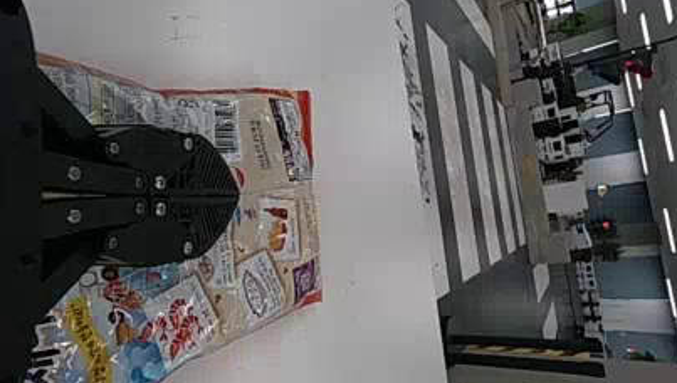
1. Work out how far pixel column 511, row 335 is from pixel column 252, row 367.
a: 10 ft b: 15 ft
b
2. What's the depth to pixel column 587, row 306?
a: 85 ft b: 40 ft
b
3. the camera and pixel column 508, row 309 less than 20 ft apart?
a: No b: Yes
b
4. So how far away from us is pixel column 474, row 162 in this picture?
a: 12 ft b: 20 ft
a
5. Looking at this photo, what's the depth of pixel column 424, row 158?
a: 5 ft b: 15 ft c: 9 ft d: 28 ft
c
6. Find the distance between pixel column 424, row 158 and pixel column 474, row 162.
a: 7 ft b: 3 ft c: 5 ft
c
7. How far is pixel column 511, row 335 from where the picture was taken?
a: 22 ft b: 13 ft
b
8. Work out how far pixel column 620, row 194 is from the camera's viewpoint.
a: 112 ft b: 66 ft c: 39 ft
c
